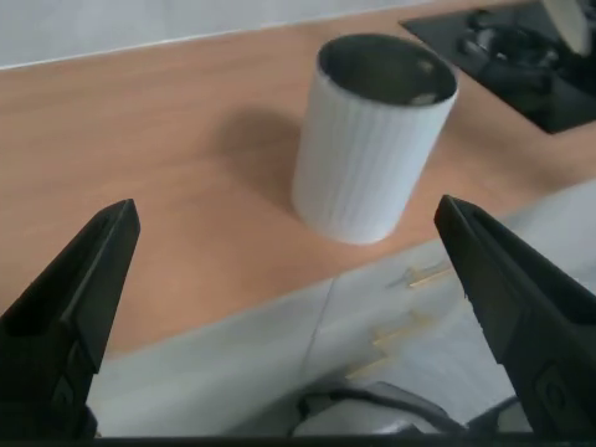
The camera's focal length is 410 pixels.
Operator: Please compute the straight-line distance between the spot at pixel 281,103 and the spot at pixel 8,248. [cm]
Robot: Roughly 45.1 centimetres in a straight line.
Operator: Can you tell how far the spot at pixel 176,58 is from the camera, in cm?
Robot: Estimated at 70.6 centimetres.
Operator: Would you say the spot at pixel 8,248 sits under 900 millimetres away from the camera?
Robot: yes
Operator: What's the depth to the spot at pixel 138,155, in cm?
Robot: The depth is 54.6 centimetres.
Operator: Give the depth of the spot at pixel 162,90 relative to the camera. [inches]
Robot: 25.4 inches or so.
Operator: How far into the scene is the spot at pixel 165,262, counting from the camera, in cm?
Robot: I'd say 45.2 centimetres.
